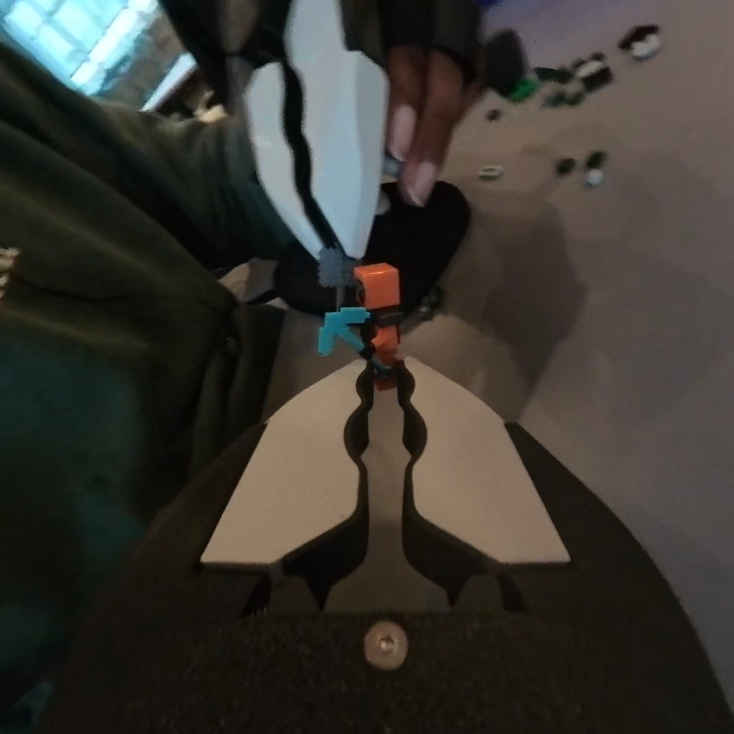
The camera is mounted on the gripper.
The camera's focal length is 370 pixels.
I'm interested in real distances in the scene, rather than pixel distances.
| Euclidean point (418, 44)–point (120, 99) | 625 centimetres |
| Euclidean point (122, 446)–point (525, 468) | 23 centimetres |
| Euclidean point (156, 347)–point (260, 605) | 24 centimetres |
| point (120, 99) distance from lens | 474 centimetres |
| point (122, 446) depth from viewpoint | 22 centimetres |
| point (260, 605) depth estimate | 6 centimetres |
